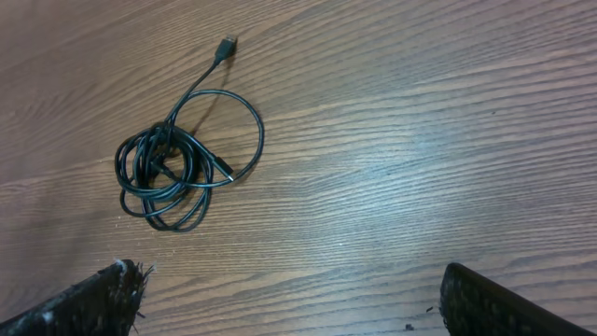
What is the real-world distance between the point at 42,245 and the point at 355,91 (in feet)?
1.58

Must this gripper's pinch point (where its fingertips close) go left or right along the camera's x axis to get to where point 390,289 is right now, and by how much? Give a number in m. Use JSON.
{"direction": "right", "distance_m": 0.085}

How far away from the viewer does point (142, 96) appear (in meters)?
0.41

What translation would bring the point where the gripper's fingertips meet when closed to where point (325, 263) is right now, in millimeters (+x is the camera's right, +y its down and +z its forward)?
(28, 59, 198)

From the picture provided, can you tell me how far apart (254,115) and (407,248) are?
20.5 centimetres

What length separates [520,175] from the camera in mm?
250

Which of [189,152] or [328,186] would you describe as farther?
[189,152]

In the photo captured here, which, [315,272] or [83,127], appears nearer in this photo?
[315,272]

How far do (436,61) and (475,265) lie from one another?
18.7 centimetres

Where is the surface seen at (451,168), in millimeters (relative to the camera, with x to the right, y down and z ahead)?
(138, 2, 268)

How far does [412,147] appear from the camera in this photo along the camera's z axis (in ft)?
0.93

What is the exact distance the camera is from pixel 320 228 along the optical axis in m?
0.30

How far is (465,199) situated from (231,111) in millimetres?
260

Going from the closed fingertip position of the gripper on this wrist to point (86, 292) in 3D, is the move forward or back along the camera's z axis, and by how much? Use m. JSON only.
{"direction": "back", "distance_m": 0.023}

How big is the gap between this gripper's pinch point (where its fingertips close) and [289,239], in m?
0.22

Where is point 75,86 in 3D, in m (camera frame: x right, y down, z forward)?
(-0.341, -0.124, 0.462)

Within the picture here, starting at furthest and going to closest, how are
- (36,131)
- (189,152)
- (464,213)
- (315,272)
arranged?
1. (36,131)
2. (189,152)
3. (315,272)
4. (464,213)

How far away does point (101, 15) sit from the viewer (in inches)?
18.51

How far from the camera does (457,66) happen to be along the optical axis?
28.0cm

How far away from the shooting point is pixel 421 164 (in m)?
0.28

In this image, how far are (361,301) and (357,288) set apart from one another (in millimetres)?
12

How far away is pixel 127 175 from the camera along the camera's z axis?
394 mm

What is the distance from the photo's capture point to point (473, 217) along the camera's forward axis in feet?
0.84

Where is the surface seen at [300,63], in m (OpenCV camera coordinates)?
(0.005, -0.114, 0.336)

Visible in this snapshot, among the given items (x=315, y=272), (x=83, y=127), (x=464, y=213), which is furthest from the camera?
(x=83, y=127)

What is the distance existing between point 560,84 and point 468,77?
0.224 ft

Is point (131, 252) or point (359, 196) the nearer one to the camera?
point (359, 196)
